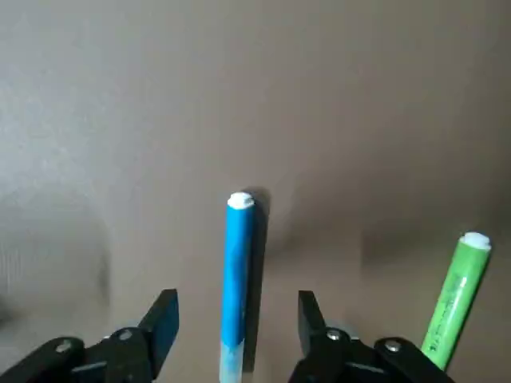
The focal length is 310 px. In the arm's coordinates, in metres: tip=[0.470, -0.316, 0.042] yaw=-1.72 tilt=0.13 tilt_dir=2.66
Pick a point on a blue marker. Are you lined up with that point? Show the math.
Blue marker: pixel (237, 275)
Where the gripper would land: (244, 273)
Error right in the image ≈ -0.005 m
Error up in the image ≈ -0.002 m
Image right, in the arm's axes = (cos(yaw), sin(yaw)) = (cos(-1.72), sin(-1.72)) = (-0.149, -0.989)
Image up, in the arm's axes = (-sin(yaw), cos(yaw)) = (0.989, -0.149)
Move = error right × image right + error up × image up = -0.005 × (-0.149, -0.989) + (-0.002) × (0.989, -0.149) = (-0.001, 0.005) m
New position = tip + move = (0.470, -0.316) + (-0.001, 0.005) = (0.469, -0.311) m
Distance to move = √((-0.001)² + 0.005²) = 0.005 m
Lined up (within 0.02 m)? 0.005 < 0.02, so yes
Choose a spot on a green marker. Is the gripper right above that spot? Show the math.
Green marker: pixel (457, 299)
Where the gripper would land: (244, 273)
Error right in the image ≈ 0.126 m
Error up in the image ≈ -0.015 m
Image right, in the arm's axes = (cos(yaw), sin(yaw)) = (cos(-1.72), sin(-1.72)) = (-0.149, -0.989)
Image up, in the arm's axes = (-sin(yaw), cos(yaw)) = (0.989, -0.149)
Move = error right × image right + error up × image up = 0.126 × (-0.149, -0.989) + (-0.015) × (0.989, -0.149) = (-0.034, -0.122) m
New position = tip + move = (0.470, -0.316) + (-0.034, -0.122) = (0.436, -0.438) m
Distance to move = √((-0.034)² + (-0.122)²) = 0.127 m
Lined up (within 0.02 m)? 0.127 ≥ 0.02, so no
